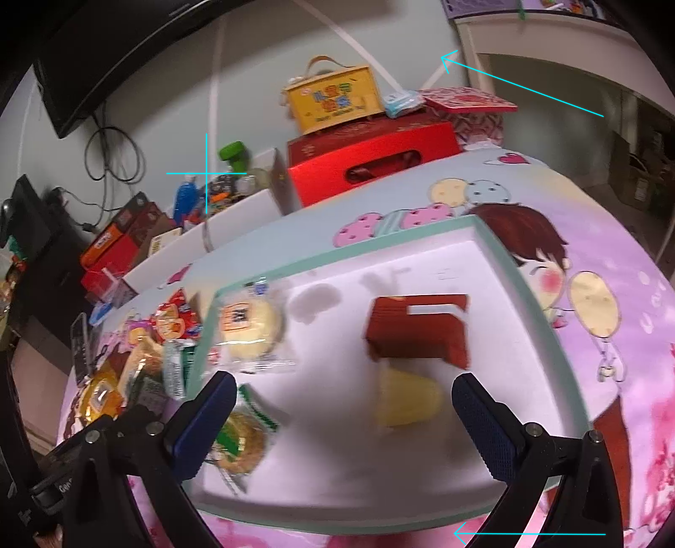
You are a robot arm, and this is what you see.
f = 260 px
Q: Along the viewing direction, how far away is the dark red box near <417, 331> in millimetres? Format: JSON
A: {"result_mm": 170}
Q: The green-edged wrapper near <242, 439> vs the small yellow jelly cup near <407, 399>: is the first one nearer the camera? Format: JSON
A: {"result": false}
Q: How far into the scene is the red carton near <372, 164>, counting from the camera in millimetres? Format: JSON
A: {"result_mm": 428}
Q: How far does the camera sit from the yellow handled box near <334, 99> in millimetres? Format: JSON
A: {"result_mm": 461}
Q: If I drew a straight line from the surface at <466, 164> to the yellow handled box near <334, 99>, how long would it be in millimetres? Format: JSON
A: {"result_mm": 351}
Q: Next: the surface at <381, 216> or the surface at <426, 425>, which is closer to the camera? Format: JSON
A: {"result": "surface at <426, 425>"}
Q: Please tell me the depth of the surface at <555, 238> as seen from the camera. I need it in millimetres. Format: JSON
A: {"result_mm": 190}
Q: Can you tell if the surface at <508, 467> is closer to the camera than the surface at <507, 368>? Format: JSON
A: {"result": true}
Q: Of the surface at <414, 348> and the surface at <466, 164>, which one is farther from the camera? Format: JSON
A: {"result": "surface at <466, 164>"}
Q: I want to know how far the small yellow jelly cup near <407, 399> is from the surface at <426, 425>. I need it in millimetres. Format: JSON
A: {"result_mm": 34}
